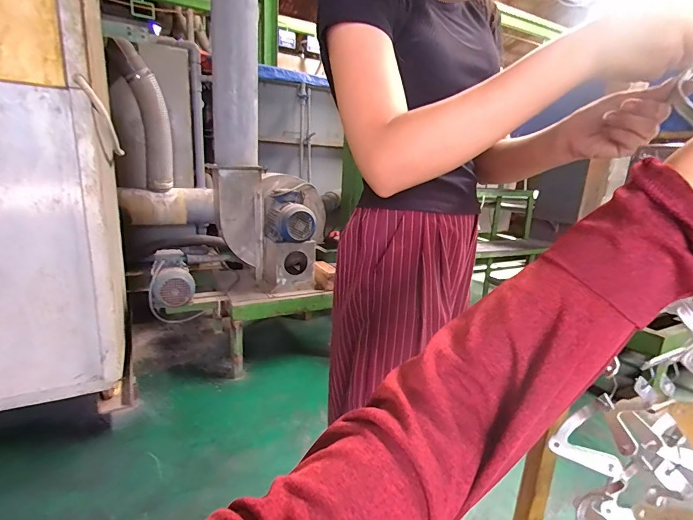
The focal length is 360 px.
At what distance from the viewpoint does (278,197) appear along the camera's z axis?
173.1 centimetres

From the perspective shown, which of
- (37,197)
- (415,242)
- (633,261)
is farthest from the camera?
(37,197)

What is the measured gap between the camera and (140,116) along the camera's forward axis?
1877mm

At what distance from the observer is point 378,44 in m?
0.406

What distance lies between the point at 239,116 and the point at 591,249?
167.4cm

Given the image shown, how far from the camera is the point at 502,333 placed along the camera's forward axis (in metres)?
0.218

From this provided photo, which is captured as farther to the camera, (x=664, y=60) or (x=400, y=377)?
(x=664, y=60)

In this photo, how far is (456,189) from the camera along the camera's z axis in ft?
1.719

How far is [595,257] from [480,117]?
0.202 meters

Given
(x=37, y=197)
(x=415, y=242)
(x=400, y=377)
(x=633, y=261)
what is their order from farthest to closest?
(x=37, y=197) > (x=415, y=242) > (x=400, y=377) > (x=633, y=261)

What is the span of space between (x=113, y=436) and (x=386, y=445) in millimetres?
1449

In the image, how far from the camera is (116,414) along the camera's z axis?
4.462 ft

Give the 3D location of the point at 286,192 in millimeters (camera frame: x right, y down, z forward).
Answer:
(-285, -321, 1728)

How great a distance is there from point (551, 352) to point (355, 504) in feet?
0.425

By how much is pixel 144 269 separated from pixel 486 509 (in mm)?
1983

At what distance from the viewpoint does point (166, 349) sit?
1840 mm

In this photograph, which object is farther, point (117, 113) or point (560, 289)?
point (117, 113)

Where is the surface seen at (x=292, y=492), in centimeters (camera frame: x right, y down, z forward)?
(-2.7, 11.5, 18.0)

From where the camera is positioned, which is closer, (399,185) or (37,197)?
(399,185)

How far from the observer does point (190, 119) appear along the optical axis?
212.5 centimetres

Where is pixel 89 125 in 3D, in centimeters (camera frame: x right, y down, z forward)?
(-68.9, -35.8, 97.5)

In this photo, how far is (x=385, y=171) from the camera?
39.2 cm

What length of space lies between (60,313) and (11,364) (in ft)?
0.564
